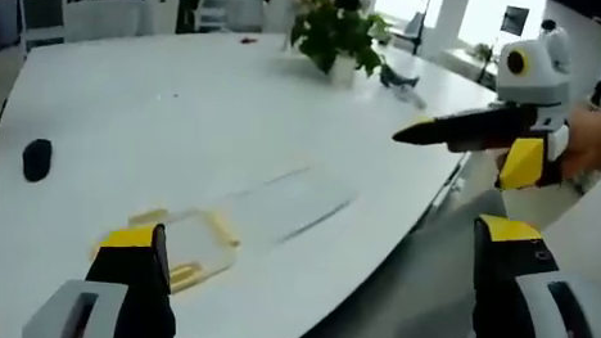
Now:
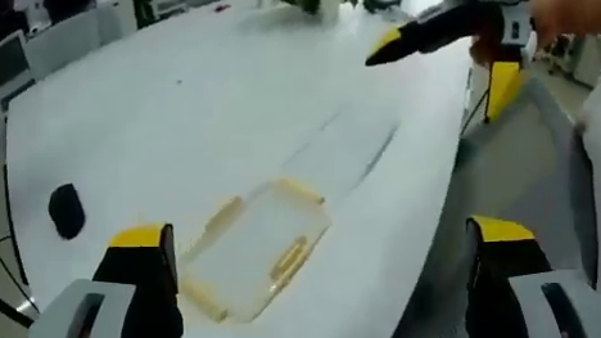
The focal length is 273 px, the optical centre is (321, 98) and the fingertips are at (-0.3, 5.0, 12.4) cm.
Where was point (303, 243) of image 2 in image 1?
[196, 269]
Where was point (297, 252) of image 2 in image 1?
[186, 273]
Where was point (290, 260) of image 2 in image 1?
[178, 277]
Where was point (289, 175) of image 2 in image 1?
[218, 210]
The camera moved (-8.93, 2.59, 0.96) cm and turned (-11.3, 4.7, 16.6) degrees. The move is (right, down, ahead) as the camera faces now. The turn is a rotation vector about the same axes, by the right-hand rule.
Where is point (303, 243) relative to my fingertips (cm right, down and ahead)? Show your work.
Same point in image 1: (196, 269)
Lens distortion: too large to triangulate
Depth: about 26.1 cm
Right of the camera: about -1.9 cm
Down from the camera: about 15.4 cm
Offset = (right, down, depth) - fingertips = (-1.9, 15.4, 26.1) - (-0.3, 5.0, 12.4) = (-1.6, 10.4, 13.7) cm
Between the fingers? no
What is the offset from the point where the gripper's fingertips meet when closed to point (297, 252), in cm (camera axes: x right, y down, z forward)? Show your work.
Same point in image 1: (186, 273)
Lens distortion: too large to triangulate
Depth: about 25.1 cm
Right of the camera: about -2.5 cm
Down from the camera: about 16.0 cm
Offset = (right, down, depth) - fingertips = (-2.5, 16.0, 25.1) - (-0.3, 5.0, 12.4) = (-2.2, 11.0, 12.7) cm
Between the fingers? no
